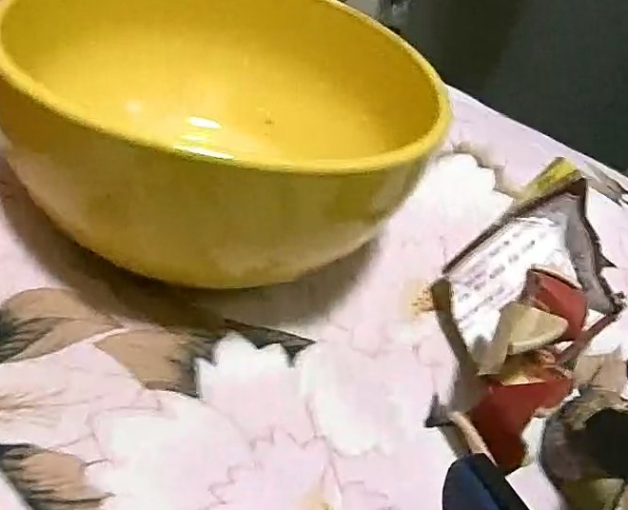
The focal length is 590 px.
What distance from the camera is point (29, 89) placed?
111mm

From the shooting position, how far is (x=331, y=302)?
0.185m

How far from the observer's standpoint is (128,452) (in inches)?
4.75

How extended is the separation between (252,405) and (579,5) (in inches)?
41.44

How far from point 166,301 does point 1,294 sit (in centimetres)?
4.7

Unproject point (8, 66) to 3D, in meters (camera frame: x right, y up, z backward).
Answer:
(-0.068, 0.045, -0.116)

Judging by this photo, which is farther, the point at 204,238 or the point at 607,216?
the point at 607,216

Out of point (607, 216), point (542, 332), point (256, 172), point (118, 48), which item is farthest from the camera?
point (607, 216)

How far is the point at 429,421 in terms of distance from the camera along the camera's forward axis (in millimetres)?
164

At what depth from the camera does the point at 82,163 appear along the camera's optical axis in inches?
4.59

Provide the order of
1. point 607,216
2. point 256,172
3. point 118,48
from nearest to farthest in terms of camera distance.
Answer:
point 256,172 → point 118,48 → point 607,216

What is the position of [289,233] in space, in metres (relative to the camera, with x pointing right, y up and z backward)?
(-0.005, 0.005, -0.134)

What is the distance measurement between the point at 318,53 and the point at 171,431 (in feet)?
0.498

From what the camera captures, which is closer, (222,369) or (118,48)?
(222,369)

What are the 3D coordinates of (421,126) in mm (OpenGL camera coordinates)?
(34, 39, -174)

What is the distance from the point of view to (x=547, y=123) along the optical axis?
1091mm

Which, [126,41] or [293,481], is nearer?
[293,481]

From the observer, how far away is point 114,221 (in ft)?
0.420

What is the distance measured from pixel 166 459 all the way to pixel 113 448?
0.012m

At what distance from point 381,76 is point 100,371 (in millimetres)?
138

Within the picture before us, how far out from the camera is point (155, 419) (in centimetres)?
13.0

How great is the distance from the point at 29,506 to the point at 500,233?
0.150 metres

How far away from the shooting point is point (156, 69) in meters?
0.210
